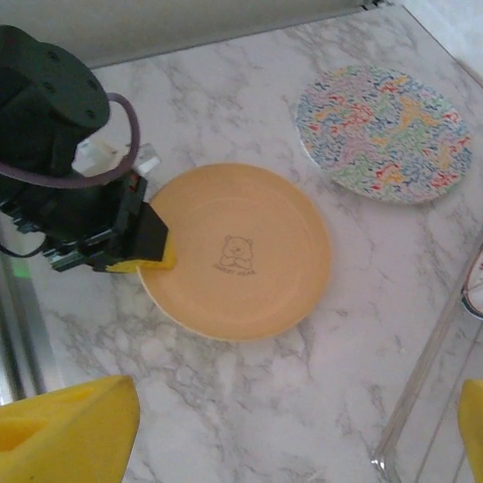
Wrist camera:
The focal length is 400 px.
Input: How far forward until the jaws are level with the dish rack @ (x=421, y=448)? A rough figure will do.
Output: Approx. 195mm.
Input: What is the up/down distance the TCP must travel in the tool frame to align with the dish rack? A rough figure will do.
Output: 265mm down relative to the gripper axis.
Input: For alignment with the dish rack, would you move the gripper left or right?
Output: Right for the dish rack.
